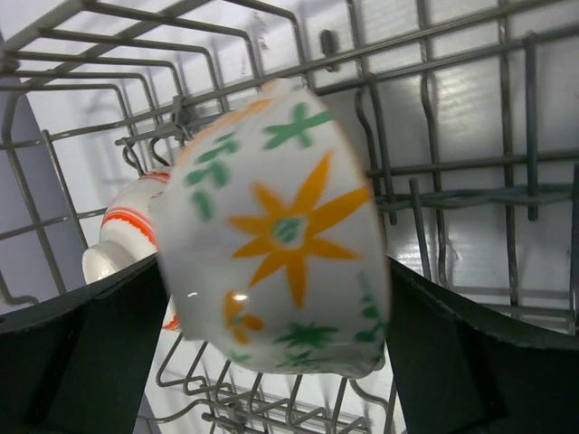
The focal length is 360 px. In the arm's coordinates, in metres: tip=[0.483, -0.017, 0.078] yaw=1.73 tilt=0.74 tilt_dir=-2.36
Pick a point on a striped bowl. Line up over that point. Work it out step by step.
Striped bowl: pixel (128, 227)
Where the gripper would land: (274, 261)
Gap right in the image ≈ -0.099 m
Gap up in the image ≈ -0.002 m
Image right, in the arm's axes = (cos(yaw), sin(yaw)) = (cos(1.73), sin(1.73)) = (-0.159, 0.987)
Image up, in the arm's axes = (-sin(yaw), cos(yaw)) = (-0.987, -0.159)
Move = gap right × image right + gap up × image up = -0.099 × (-0.159, 0.987) + (-0.002) × (-0.987, -0.159) = (0.018, -0.097) m
New position = tip + move = (0.483, -0.017) + (0.018, -0.097) = (0.501, -0.114) m
Distance to move = √(0.018² + (-0.097)²) = 0.099 m
Lined up already (within 0.02 m)? 0.099 ≥ 0.02, so no
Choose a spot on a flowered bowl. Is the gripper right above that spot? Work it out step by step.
Flowered bowl: pixel (289, 227)
Where the gripper would land: (274, 261)
Gap right in the image ≈ 0.025 m
Gap up in the image ≈ 0.029 m
Image right, in the arm's axes = (cos(yaw), sin(yaw)) = (cos(1.73), sin(1.73)) = (-0.159, 0.987)
Image up, in the arm's axes = (-sin(yaw), cos(yaw)) = (-0.987, -0.159)
Move = gap right × image right + gap up × image up = 0.025 × (-0.159, 0.987) + 0.029 × (-0.987, -0.159) = (-0.033, 0.020) m
New position = tip + move = (0.483, -0.017) + (-0.033, 0.020) = (0.450, 0.003) m
Distance to move = √((-0.033)² + 0.020²) = 0.039 m
Lined up (within 0.02 m)? 0.039 ≥ 0.02, so no
